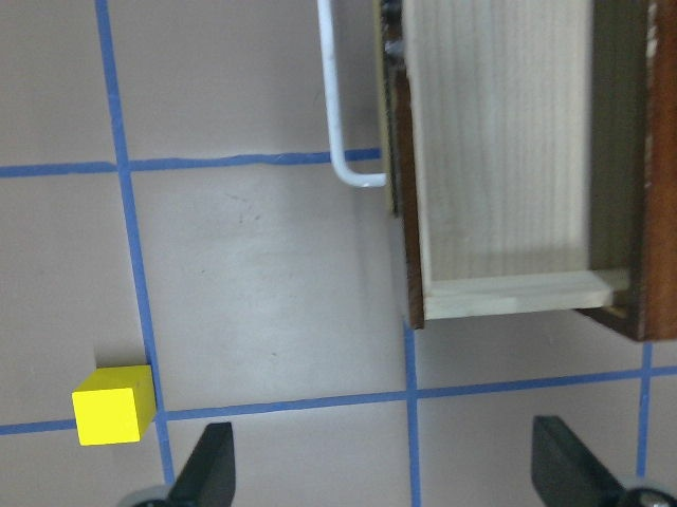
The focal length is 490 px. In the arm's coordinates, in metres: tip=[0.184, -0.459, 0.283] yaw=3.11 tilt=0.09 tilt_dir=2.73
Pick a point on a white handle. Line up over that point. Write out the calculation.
White handle: at (346, 174)
Where the gripper would land: (330, 271)
Gap right in the image ≈ 0.003 m
Gap up in the image ≈ 0.086 m
Image right, in the arm's axes = (cos(yaw), sin(yaw)) = (cos(3.11), sin(3.11)) = (-1.000, 0.032)
Image up, in the arm's axes = (-sin(yaw), cos(yaw)) = (-0.032, -1.000)
Move = gap right * image right + gap up * image up = 0.003 * (-1.000, 0.032) + 0.086 * (-0.032, -1.000) = (-0.006, -0.086) m
Target = tip + move = (0.184, -0.459) + (-0.006, -0.086) = (0.178, -0.545) m
Length of the move = sqrt((-0.006)^2 + (-0.086)^2) = 0.086 m
Lined up before the move (within 0.02 m)? 0.086 >= 0.02, so no
